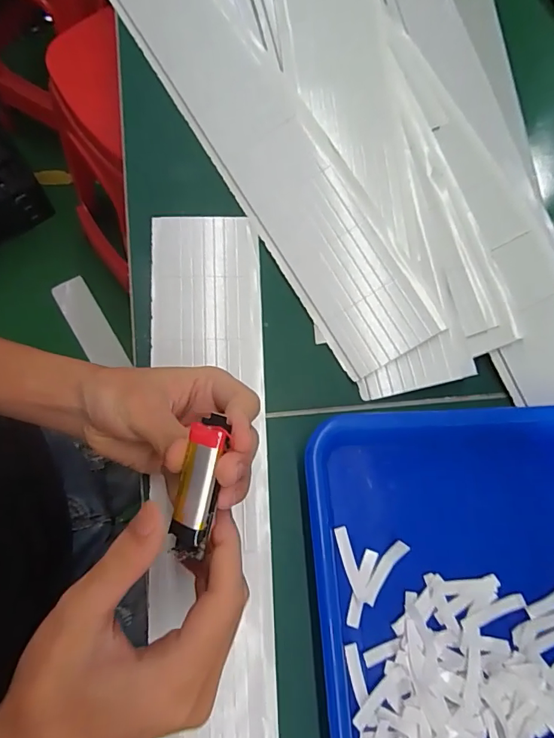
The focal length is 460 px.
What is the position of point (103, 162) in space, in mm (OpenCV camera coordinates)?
(-289, -337, 756)

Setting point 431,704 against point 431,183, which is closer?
point 431,704

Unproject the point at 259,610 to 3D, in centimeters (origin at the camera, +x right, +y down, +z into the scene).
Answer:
(-1.2, 15.8, 28.7)

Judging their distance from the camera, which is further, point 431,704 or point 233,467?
point 431,704

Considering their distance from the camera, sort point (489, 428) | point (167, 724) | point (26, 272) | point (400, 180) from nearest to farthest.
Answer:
1. point (167, 724)
2. point (489, 428)
3. point (400, 180)
4. point (26, 272)

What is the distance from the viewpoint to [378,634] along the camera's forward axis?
0.957 ft

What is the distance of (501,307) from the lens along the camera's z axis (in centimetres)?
35.0

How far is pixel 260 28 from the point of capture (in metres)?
0.39

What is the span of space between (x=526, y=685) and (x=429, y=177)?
35.1cm

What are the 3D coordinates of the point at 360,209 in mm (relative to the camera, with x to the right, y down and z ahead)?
(58, -114, 348)

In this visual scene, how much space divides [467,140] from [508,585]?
1.068ft

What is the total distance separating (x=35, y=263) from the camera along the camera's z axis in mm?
1119

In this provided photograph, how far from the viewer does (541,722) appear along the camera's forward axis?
285mm

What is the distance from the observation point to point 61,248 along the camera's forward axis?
1.14 m

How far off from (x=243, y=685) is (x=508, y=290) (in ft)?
1.07

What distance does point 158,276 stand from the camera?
34.0cm

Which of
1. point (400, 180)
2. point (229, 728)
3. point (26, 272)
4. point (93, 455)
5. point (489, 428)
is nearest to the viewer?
point (229, 728)

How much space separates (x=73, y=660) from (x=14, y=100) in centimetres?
127.1

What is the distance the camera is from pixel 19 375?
0.30 metres

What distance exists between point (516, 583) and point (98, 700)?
10.67 inches

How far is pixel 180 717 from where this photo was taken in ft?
0.56

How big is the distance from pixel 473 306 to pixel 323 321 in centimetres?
10.7

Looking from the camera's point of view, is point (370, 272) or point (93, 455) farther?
point (93, 455)
